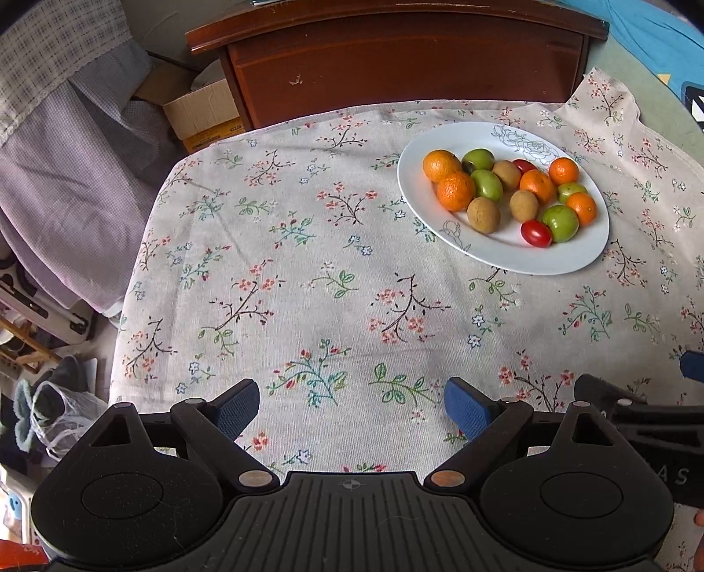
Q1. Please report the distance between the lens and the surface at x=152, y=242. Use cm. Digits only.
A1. 28.6

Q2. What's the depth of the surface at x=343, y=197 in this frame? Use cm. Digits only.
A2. 28.6

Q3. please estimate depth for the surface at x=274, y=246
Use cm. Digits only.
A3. 26.7

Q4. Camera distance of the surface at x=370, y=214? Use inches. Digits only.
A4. 10.6

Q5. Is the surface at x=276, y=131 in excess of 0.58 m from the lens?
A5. No.

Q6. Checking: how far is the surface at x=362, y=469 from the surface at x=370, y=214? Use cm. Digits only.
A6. 19.6

